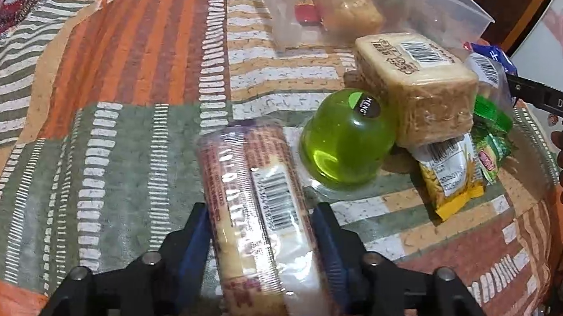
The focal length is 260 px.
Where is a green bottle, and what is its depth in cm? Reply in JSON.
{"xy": [347, 139], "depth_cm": 11.3}
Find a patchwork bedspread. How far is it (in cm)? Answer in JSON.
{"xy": [154, 48], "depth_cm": 17.9}
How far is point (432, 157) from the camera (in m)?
0.130
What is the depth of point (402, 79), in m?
0.107
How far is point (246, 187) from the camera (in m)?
0.106
